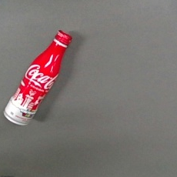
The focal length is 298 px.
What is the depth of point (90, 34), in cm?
56.2
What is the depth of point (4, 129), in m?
0.60
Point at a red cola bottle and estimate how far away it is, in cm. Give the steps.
Position in the image: (38, 78)
Edge pixels: (13, 122), (66, 33)
Span in the image = sqrt((66 - 13)**2 + (122 - 33)**2) = 104 px
Physical span ~ 19.2 cm
Distance from the camera = focal length * physical span / span in the image = 298 * 19.2 / 104 = 55.0 cm
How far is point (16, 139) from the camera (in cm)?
60.3
